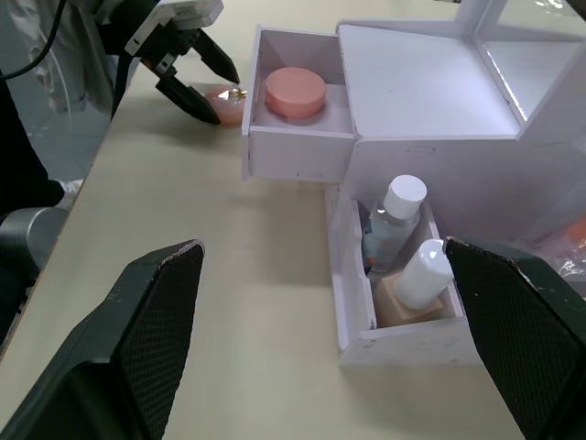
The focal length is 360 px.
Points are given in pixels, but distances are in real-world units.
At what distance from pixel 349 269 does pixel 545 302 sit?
22.2 centimetres

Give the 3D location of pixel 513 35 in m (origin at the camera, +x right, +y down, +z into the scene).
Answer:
(0.216, -0.181, 0.350)

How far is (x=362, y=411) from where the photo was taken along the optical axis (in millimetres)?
264

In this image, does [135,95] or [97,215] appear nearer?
[97,215]

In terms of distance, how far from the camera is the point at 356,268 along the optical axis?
266 millimetres

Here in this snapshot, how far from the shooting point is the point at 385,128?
0.27m

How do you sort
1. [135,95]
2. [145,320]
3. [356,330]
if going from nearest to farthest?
[145,320] < [356,330] < [135,95]

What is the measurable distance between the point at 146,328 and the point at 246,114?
0.24 meters

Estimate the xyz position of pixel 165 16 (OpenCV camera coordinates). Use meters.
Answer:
(-0.124, -0.193, 0.338)

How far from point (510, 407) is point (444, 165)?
0.23 meters

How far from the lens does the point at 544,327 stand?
0.210 ft

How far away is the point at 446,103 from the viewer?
0.29 m

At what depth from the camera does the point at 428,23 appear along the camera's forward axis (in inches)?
13.70

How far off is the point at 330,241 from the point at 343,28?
0.677 ft

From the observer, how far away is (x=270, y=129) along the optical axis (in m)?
0.26

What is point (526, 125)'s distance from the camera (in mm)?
245

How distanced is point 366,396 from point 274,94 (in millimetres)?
260

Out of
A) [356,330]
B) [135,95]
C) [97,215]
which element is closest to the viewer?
[356,330]

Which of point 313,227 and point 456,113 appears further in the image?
point 313,227

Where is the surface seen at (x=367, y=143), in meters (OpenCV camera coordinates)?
(0.053, -0.055, 0.261)

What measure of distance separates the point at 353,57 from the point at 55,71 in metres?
1.09

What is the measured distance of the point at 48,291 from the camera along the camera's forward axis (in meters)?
0.29
